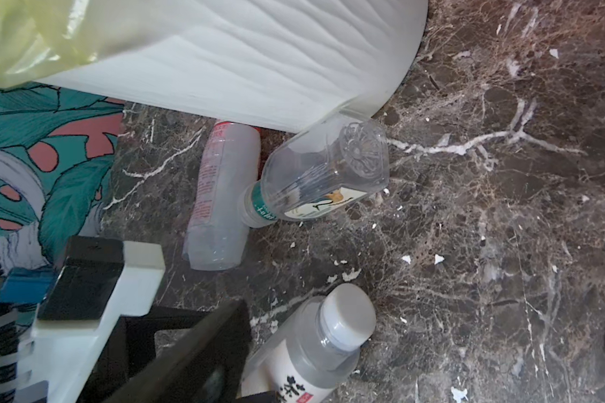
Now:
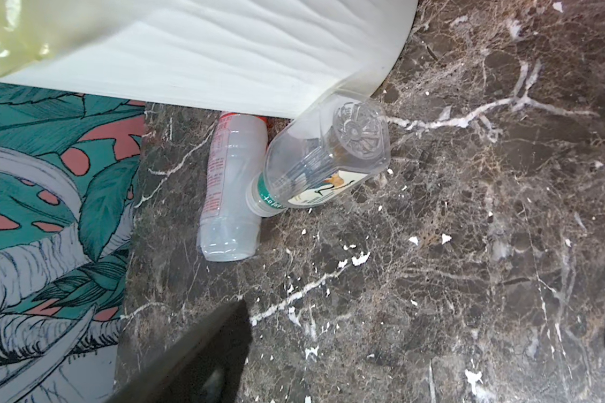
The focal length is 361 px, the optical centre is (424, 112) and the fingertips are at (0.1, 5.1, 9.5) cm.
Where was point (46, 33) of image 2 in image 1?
[94, 41]
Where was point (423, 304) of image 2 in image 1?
[413, 322]
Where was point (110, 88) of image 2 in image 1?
[129, 93]
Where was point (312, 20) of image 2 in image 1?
[330, 44]
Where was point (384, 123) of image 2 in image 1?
[383, 144]
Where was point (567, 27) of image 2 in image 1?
[561, 72]
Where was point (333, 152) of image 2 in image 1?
[337, 169]
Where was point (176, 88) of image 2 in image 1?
[192, 97]
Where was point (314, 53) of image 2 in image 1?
[326, 74]
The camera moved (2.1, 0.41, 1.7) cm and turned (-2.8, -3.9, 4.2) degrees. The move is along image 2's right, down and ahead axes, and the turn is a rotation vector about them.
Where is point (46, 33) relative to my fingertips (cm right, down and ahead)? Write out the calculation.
Match in image 1: (94, 41)
Lens distortion: small
Corrected for the turn = (94, 41) rotated by (2.8, 3.9, -4.2) degrees = (129, 50)
Shift in x = 129 − 46 = 83 px
Pixels from centre = 129 − 424 = -295 px
Depth = (focal length × move right − pixels from centre × move ahead) / shift = (361 × 2.1 − (-295) × 1.7) / 83 = (758.1 − (-501.5)) / 83 = 1259.6 / 83 = 15.2 cm
Right of the camera ≈ -15.9 cm
Down from the camera ≈ -3.1 cm
From the fingertips = (right, down, depth) − fingertips = (-15.9, -3.1, 15.2) − (0.1, 5.1, 9.5) = (-16.0, -8.2, 5.7) cm
Would closing now pinch that exact spot? no
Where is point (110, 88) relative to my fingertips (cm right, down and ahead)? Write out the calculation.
Match in image 1: (129, 93)
Lens distortion: small
Corrected for the turn = (129, 93) rotated by (2.8, 3.9, -4.2) degrees = (166, 96)
Shift in x = 166 − 110 = 56 px
Pixels from centre = 166 − 424 = -258 px
Depth = (focal length × move right − pixels from centre × move ahead) / shift = (361 × 2.1 − (-258) × 1.7) / 56 = (758.1 − (-438.6)) / 56 = 1196.7 / 56 = 21.4 cm
Right of the camera = (x − centre x) × depth / focal length = (110 − 424) × 21.4 / 361 = -18.6 cm
Down from the camera = (y − centre y) × depth / focal length = (88 − 112) × 21.4 / 361 = -1.4 cm
From the fingertips = (right, down, depth) − fingertips = (-18.6, -1.4, 21.4) − (0.1, 5.1, 9.5) = (-18.7, -6.5, 11.9) cm
Would closing now pinch that exact spot? no
